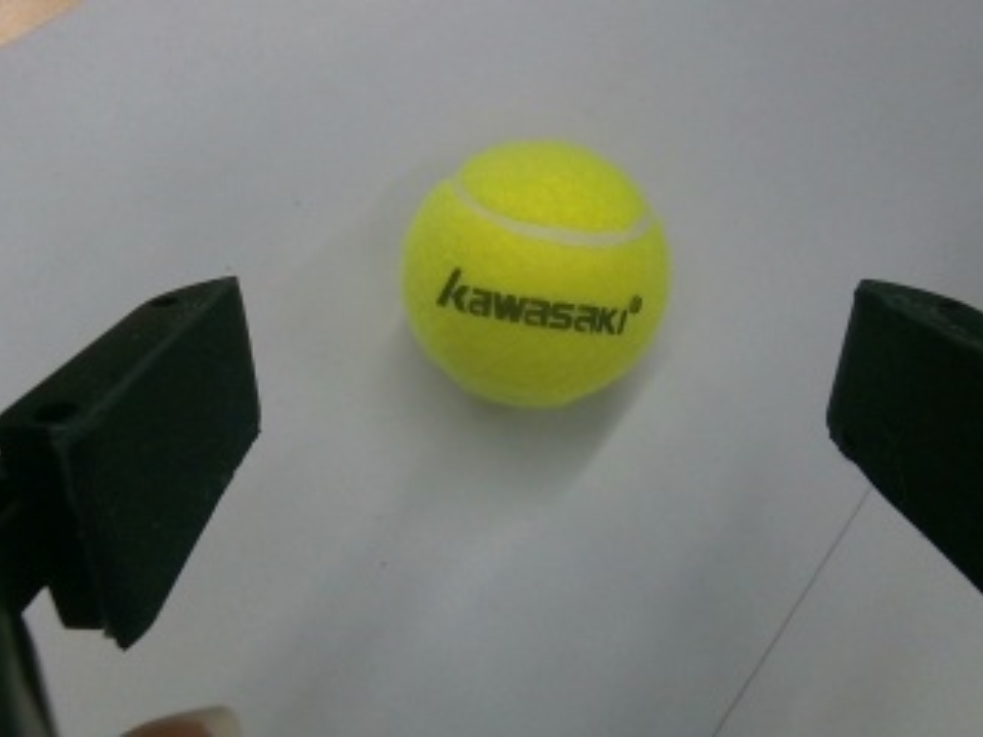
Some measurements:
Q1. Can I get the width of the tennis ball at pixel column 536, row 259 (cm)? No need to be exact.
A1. 6

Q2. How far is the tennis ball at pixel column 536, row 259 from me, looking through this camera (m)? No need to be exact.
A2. 0.14

